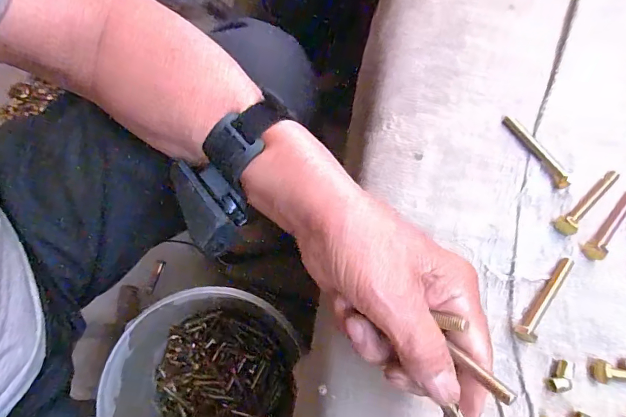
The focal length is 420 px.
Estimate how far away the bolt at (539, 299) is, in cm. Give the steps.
Opposite edges: (564, 257), (521, 340)
True size ≈ 6.3 cm
Apparent size = √((564 − 521)² + (340 − 257)²) = 93 px
Depth = focal length × true size / apparent size = 420 × 6.3 / 93 = 28.5 cm
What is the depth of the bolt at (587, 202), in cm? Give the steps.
Opposite edges: (556, 231), (619, 174)
True size ≈ 6.0 cm
Apparent size = √((619 − 556)² + (231 − 174)²) = 85 px
Depth = focal length × true size / apparent size = 420 × 6.0 / 85 = 29.6 cm
